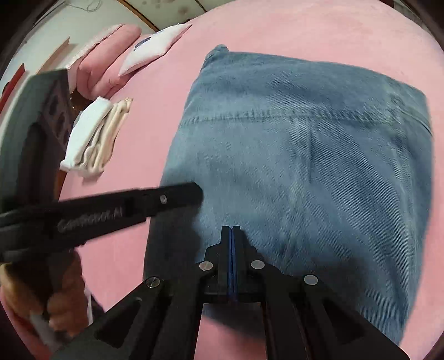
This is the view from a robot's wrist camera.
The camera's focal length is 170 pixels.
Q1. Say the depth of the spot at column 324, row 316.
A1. ~4.7 centimeters

